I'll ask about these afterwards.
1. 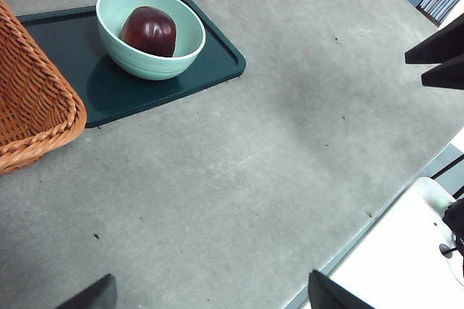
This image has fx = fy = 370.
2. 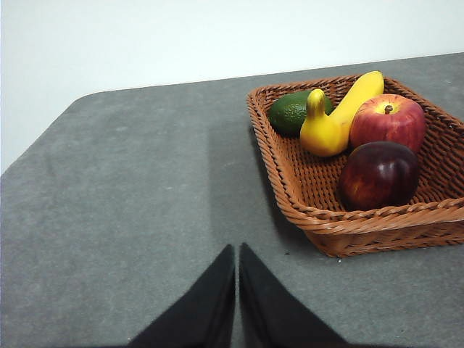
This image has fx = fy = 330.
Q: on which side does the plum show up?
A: Right.
